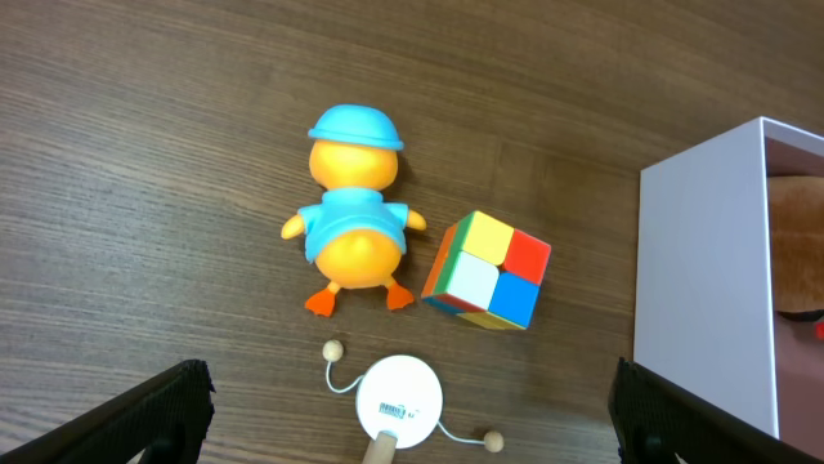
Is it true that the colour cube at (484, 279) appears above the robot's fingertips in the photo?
Yes.

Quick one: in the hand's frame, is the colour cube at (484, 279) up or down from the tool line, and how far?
Down 47 mm.

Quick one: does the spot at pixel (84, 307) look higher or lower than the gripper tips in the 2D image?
Higher.

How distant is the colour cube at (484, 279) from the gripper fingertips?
Roughly 132 mm.

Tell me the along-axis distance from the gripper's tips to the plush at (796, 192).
Roughly 174 mm.

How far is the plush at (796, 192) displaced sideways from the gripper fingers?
Right 241 mm.

